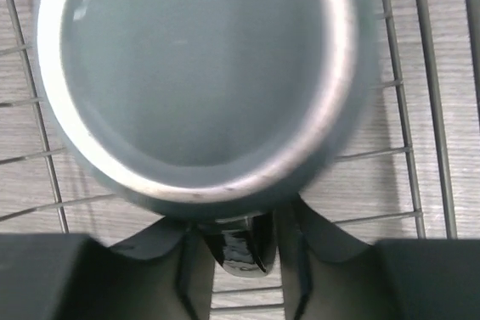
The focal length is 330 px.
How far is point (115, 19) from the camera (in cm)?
8.2
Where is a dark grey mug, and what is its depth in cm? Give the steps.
Location: (207, 74)
Endpoints: (41, 89), (369, 89)
Size in pixels = 369 - 41 = 328 px
Physical size: about 8.1 cm
Depth = focal length * physical size / size in pixels = 330 * 8.1 / 328 = 8.1 cm
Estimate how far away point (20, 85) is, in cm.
21.1
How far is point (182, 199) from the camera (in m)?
0.08
